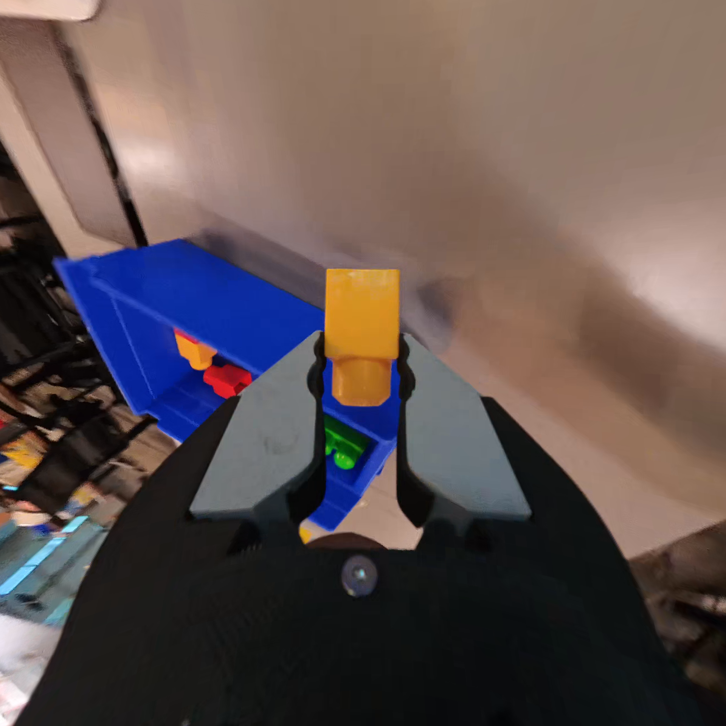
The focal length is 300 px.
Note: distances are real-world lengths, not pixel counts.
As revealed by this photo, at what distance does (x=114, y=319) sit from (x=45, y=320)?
189.4 cm

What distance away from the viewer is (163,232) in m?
0.310

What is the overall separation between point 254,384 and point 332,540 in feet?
1.073

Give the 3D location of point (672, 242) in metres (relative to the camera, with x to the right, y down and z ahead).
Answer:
(0.160, -0.062, 0.158)

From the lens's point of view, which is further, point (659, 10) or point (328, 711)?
point (659, 10)

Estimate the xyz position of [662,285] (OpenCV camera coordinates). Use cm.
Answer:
(16.7, -4.3, 17.0)

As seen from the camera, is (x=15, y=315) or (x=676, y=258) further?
(x=15, y=315)

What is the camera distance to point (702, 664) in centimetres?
140.9

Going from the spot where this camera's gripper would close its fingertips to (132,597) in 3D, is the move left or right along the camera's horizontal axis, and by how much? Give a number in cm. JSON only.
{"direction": "left", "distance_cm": 3.8}

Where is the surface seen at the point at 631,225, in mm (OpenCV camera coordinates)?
(141, -72, 160)

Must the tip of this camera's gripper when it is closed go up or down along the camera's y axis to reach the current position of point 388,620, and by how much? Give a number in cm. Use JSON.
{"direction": "down", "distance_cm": 5.2}

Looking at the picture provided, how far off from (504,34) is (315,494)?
0.208 metres

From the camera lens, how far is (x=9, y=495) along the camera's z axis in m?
3.478

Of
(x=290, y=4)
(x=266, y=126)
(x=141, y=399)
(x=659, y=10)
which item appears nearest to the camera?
(x=659, y=10)

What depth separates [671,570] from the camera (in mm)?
1366

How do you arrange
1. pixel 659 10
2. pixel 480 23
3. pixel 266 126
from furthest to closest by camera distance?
pixel 266 126, pixel 480 23, pixel 659 10

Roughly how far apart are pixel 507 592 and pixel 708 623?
2350mm

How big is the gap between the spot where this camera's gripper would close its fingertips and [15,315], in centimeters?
209.2

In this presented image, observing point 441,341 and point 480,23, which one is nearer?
point 480,23

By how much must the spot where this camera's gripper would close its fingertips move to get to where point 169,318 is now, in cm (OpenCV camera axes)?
(-13.3, -1.6, 5.8)

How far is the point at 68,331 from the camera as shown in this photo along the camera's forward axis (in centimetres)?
166.8

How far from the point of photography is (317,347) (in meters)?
0.120

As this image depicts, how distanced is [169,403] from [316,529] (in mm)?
446

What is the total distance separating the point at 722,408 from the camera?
194 mm

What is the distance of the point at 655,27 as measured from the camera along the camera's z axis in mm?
122

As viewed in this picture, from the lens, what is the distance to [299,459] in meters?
0.074

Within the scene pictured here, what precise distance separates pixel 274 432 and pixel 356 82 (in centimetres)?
20.0
